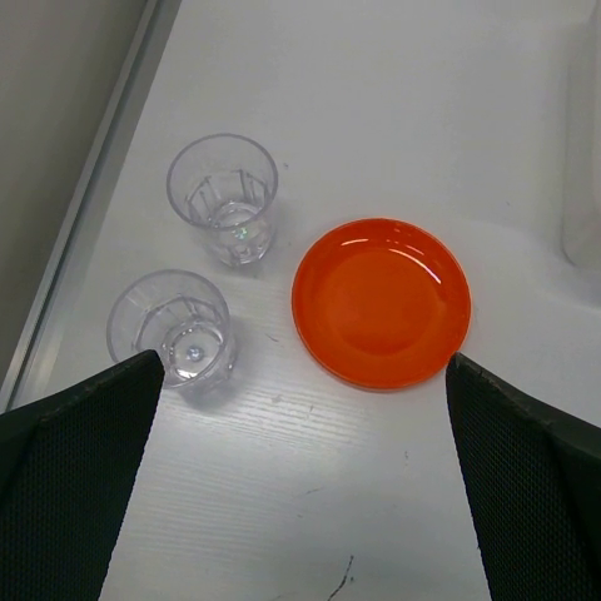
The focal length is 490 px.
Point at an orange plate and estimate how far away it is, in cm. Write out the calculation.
Pixel: (382, 302)
Edges: (292, 304), (471, 304)
Size in pixels = 471 − 292 = 179 px
Physical size ≈ 15.3 cm
Distance from the camera = focal length × physical size ÷ size in pixels = 490 × 15.3 ÷ 179 = 41.9 cm
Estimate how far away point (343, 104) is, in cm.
49.1
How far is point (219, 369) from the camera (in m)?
0.397
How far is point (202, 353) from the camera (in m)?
0.412
